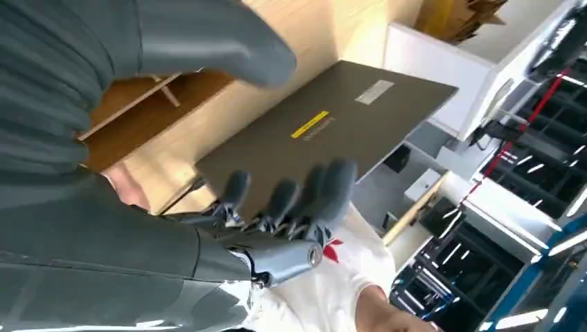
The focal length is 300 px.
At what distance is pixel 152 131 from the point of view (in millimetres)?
274

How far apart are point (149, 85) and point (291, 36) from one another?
11.75 inches

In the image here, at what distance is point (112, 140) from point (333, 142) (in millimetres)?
283

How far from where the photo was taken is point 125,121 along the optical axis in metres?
0.290

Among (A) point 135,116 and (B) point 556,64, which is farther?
(B) point 556,64

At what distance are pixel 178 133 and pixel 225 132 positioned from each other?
0.088m

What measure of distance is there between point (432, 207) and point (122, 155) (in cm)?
319.3

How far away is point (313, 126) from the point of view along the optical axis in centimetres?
48.6

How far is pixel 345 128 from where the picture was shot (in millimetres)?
458

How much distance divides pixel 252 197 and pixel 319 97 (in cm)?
23.7

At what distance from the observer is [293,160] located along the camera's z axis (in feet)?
1.454

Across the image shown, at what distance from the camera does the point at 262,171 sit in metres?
0.445

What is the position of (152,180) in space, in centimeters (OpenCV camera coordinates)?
(-22.3, 2.0, 47.2)

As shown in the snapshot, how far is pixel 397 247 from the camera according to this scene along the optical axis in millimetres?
2953

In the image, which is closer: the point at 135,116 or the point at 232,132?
the point at 135,116

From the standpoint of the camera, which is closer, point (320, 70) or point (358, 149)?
point (358, 149)

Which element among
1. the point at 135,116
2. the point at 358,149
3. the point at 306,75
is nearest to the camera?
the point at 135,116

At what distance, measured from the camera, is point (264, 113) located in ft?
1.829

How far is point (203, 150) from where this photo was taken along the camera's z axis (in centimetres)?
50.9

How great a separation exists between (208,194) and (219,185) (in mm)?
146

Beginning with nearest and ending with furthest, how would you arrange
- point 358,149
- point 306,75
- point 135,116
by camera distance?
point 135,116, point 358,149, point 306,75

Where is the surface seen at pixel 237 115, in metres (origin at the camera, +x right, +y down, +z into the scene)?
(-0.095, -0.091, 0.512)

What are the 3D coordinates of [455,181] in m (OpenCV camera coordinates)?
(1.568, 0.127, 2.891)
